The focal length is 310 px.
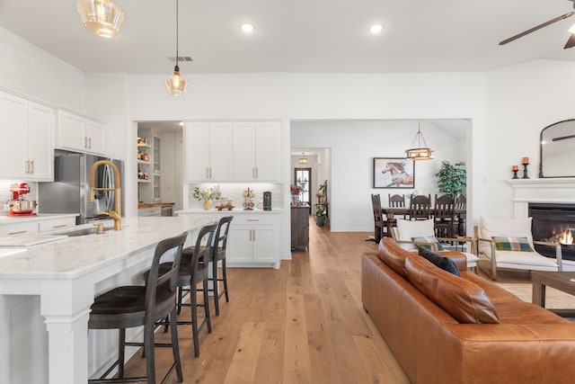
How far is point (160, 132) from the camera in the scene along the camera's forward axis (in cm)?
786

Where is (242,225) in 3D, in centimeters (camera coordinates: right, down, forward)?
(-72, 53, 490)

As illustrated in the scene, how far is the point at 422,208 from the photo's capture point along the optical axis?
6418 mm

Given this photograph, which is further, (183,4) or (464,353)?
(183,4)

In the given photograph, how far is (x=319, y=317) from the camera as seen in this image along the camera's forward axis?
298cm

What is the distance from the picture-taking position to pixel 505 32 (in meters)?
4.02

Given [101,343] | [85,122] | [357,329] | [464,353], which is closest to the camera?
[464,353]

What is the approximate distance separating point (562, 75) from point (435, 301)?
17.7ft

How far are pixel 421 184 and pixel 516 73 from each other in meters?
4.17

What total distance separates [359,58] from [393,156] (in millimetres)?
4721

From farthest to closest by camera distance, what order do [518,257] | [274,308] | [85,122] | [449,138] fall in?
[449,138] > [85,122] > [518,257] > [274,308]

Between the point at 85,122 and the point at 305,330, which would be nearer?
the point at 305,330

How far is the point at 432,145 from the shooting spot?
888cm

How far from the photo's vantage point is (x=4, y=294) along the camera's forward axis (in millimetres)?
1253

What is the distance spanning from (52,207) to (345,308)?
4.05m

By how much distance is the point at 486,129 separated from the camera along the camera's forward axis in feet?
17.3

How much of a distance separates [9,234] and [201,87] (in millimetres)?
3389

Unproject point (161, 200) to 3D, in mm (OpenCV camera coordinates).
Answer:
(-3233, 230, 7910)

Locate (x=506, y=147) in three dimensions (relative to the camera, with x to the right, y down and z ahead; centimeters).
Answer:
(366, -75, 517)

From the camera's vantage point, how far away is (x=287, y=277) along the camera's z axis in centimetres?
436

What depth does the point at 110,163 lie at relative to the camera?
232 cm

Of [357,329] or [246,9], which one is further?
[246,9]

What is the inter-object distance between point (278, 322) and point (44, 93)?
460cm
